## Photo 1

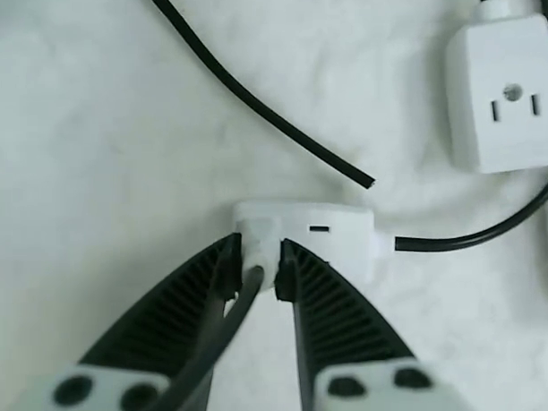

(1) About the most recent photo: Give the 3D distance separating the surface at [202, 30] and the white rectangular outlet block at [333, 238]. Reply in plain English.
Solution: The surface at [202, 30] and the white rectangular outlet block at [333, 238] sit about 9.8 centimetres from each other.
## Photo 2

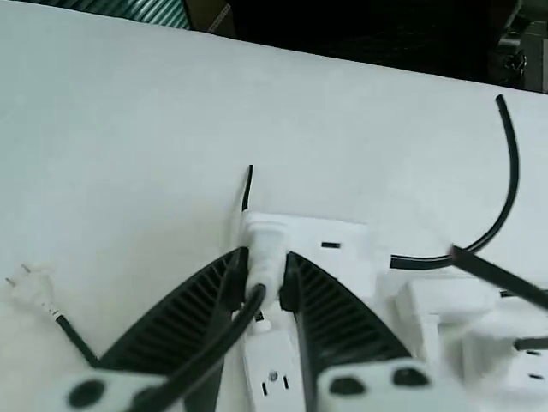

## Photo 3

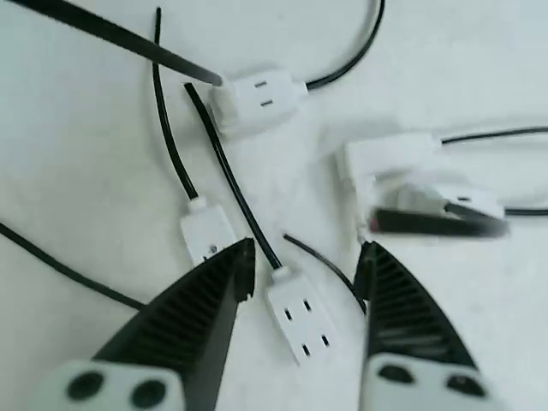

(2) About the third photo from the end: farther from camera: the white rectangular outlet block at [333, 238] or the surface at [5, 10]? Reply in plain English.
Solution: Between the white rectangular outlet block at [333, 238] and the surface at [5, 10], the more distant from the lens is the surface at [5, 10].
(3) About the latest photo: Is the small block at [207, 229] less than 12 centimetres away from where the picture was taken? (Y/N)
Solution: N.
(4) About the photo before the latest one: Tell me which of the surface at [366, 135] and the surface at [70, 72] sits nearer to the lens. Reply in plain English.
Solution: From the camera's viewpoint, the closer of the surface at [366, 135] and the surface at [70, 72] is the surface at [366, 135].
